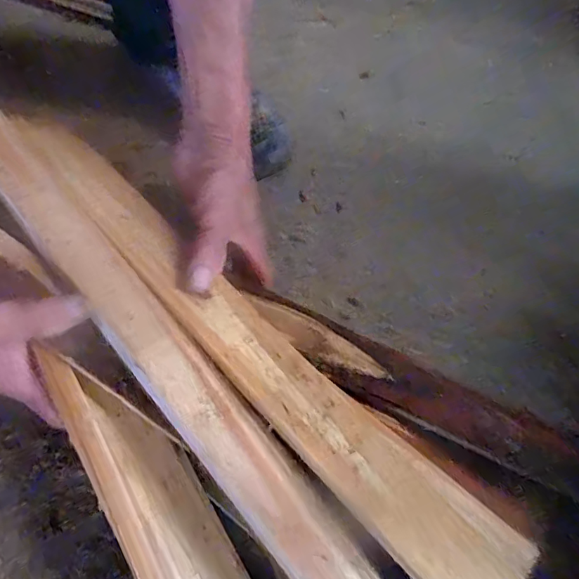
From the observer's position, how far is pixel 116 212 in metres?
0.33

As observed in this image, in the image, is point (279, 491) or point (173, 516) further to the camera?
point (173, 516)

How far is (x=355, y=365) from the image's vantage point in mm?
371

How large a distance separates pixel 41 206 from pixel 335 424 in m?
0.24

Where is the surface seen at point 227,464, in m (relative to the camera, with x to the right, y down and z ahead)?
(-0.034, 0.095, 0.257)

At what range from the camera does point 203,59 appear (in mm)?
300

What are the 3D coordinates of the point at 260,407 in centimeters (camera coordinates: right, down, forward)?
(-1.7, 6.8, 27.6)

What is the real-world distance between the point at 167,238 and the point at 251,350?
99 millimetres

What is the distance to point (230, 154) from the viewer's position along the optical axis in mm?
315

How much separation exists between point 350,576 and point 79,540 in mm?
199

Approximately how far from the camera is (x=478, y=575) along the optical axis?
0.24m

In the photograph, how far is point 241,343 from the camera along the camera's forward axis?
0.29 m

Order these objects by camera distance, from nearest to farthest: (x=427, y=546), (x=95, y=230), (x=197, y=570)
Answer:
(x=427, y=546)
(x=197, y=570)
(x=95, y=230)

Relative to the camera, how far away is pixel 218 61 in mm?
298

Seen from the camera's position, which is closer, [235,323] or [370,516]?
[370,516]

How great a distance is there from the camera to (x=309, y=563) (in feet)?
0.79

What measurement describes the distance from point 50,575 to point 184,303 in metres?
0.21

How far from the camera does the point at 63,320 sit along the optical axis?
0.27 meters

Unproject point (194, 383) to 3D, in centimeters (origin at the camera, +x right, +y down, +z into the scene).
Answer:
(-5.5, 5.5, 27.6)

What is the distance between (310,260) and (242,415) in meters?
0.22

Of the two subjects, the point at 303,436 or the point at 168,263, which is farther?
the point at 168,263

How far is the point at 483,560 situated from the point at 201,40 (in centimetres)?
32.7

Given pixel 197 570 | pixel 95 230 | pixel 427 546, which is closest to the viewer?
pixel 427 546
